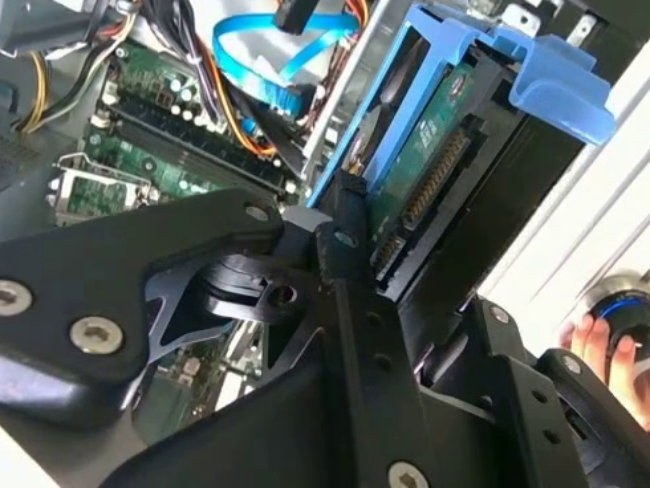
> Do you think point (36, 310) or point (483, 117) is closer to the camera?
It looks like point (36, 310) is nearer.
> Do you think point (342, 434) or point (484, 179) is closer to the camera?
It looks like point (342, 434) is nearer.
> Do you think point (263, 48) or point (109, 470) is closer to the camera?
It looks like point (109, 470) is nearer.
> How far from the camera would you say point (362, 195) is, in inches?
It's 5.9 in away.
